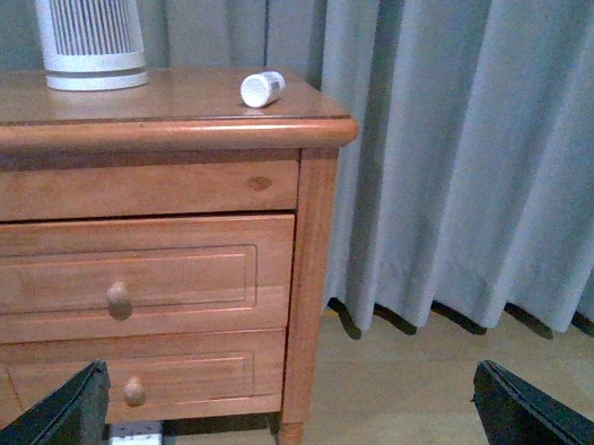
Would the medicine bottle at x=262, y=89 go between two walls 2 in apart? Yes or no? Yes
